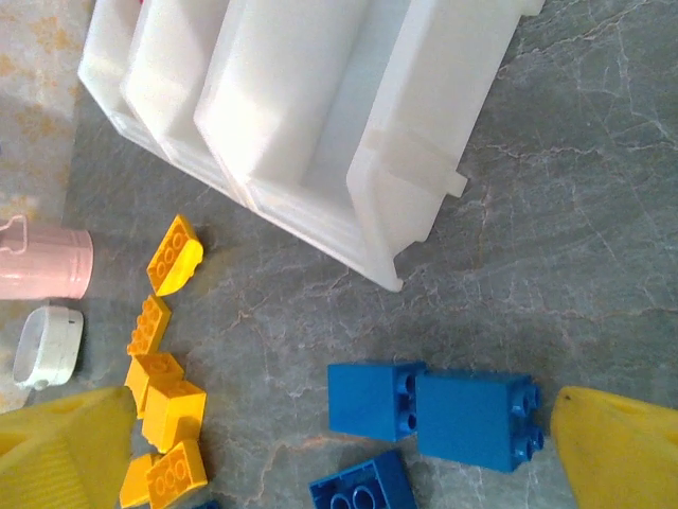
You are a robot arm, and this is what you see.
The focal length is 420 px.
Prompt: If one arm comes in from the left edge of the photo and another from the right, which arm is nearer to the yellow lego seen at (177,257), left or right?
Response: left

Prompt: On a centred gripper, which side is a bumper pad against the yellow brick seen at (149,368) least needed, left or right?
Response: right

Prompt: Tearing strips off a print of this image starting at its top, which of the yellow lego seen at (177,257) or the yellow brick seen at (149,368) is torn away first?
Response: the yellow lego

